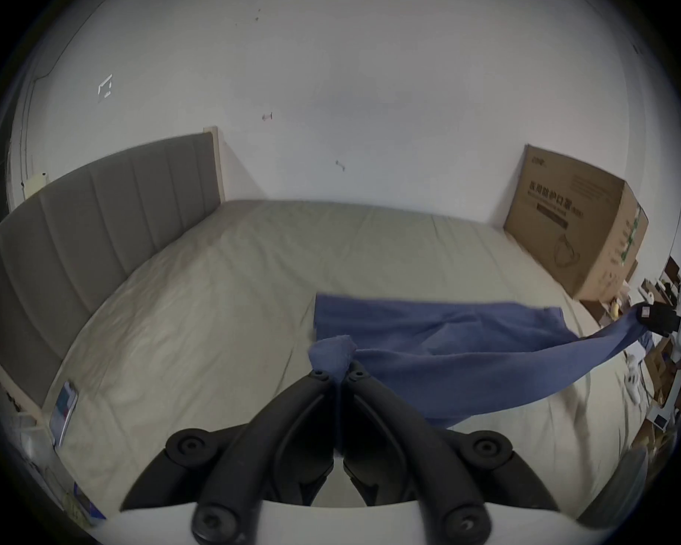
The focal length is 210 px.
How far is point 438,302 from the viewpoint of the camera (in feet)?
1.39

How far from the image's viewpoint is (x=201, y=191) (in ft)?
2.41

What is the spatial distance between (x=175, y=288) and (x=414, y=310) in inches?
20.89

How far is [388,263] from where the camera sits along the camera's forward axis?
0.53 meters

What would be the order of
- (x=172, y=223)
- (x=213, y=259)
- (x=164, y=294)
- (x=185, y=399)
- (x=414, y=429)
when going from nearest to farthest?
1. (x=414, y=429)
2. (x=185, y=399)
3. (x=164, y=294)
4. (x=213, y=259)
5. (x=172, y=223)

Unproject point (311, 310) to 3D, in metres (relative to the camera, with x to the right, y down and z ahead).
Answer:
(-0.053, 0.070, 0.386)

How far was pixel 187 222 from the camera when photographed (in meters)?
0.67

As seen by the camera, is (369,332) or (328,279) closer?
(369,332)

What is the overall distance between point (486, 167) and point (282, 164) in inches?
38.64

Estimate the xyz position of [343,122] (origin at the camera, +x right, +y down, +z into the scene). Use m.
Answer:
(0.014, -0.629, 0.745)

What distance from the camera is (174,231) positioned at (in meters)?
0.60

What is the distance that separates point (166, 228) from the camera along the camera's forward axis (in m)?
0.56

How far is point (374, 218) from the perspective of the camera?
0.79m

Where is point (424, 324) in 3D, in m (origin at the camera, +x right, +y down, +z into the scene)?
(0.150, 0.093, 0.351)

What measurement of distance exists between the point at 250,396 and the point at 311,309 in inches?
7.50

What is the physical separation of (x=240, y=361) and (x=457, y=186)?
1.08 metres

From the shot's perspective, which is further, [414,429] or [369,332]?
[369,332]

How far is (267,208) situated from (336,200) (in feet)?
1.06

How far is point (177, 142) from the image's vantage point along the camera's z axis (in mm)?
515

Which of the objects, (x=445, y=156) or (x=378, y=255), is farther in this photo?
(x=445, y=156)

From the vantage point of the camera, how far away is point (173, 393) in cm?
21.7

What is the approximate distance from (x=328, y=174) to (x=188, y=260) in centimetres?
67.7

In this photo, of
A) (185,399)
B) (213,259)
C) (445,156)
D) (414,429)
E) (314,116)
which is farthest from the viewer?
(445,156)
